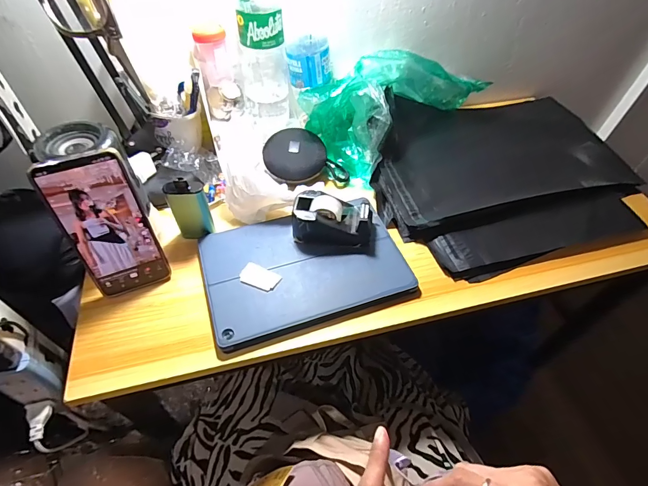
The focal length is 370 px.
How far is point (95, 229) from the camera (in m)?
0.384
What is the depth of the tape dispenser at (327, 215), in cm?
46.7
